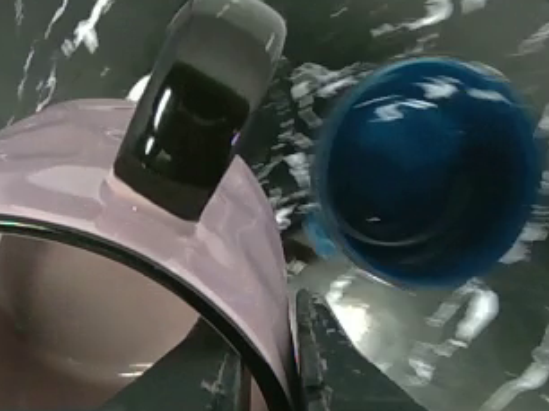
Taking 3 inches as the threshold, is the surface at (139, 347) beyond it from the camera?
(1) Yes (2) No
1
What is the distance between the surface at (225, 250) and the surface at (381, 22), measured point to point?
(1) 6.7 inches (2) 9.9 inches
2
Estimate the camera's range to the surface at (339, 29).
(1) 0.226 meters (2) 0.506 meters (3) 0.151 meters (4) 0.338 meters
4
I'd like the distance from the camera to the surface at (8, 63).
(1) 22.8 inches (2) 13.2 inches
2
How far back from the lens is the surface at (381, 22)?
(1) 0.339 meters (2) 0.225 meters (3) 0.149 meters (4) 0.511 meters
1
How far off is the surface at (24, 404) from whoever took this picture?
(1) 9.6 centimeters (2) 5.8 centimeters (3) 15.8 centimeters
3
